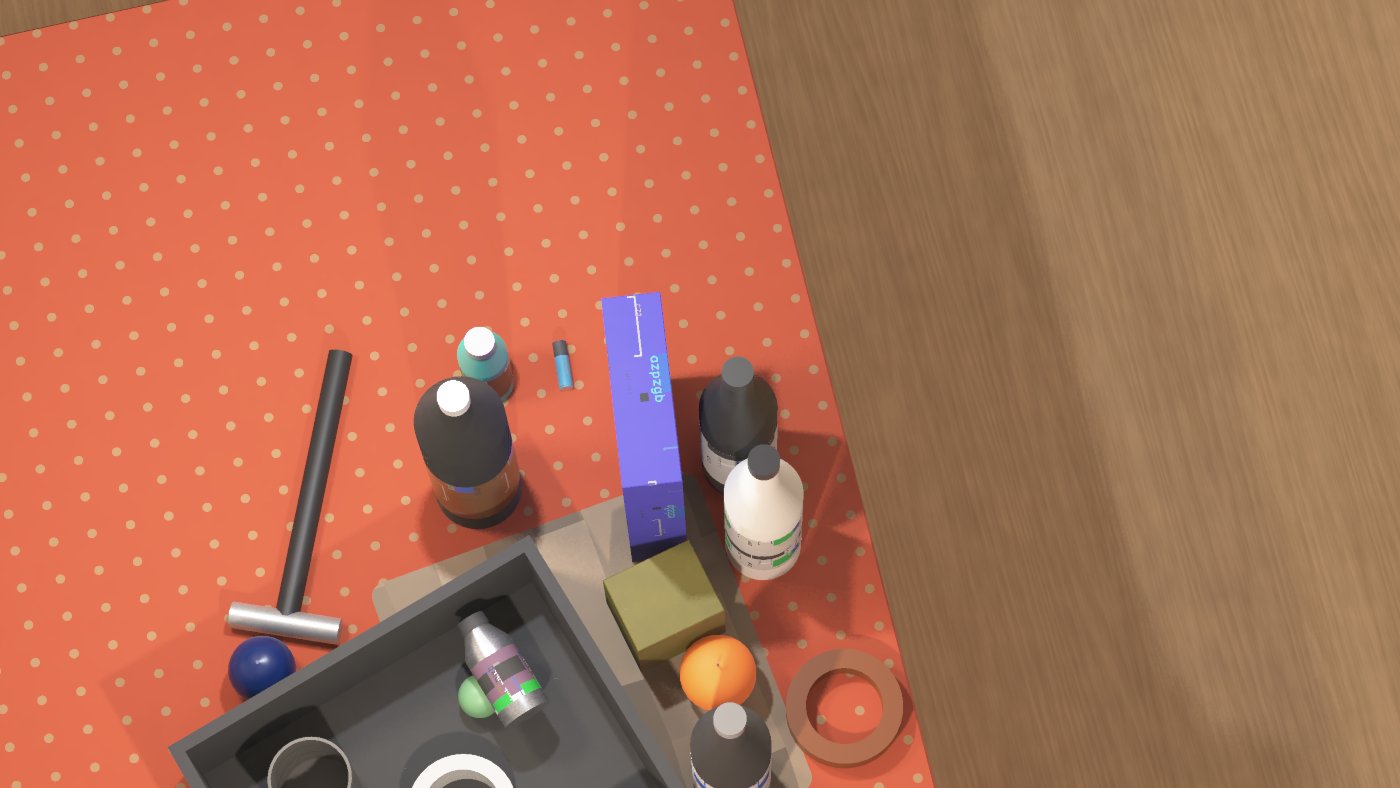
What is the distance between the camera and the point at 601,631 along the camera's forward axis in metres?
3.457

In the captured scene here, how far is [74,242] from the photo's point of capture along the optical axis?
141.25 inches

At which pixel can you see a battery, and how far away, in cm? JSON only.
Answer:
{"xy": [562, 365], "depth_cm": 352.5}

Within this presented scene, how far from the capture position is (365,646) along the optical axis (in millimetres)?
3336

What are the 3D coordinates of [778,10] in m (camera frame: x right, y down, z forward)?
(0.104, -0.506, 4.579)

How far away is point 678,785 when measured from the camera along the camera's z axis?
3288 millimetres

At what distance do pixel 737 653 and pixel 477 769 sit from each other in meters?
0.276

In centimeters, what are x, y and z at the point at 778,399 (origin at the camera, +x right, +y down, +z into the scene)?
(8.0, 0.6, 352.6)

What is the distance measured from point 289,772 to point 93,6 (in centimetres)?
153.7

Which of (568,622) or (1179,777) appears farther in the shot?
(1179,777)

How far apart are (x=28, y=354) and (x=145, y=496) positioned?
0.198m

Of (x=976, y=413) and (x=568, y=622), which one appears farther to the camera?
(x=976, y=413)

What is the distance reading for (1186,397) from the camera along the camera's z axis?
14.476ft

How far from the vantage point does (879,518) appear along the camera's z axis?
4.371m

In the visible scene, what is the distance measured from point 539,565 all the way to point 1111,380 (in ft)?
4.192

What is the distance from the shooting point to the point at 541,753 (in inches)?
134.57

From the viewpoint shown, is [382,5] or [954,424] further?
[954,424]

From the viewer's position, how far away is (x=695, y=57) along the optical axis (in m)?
3.639
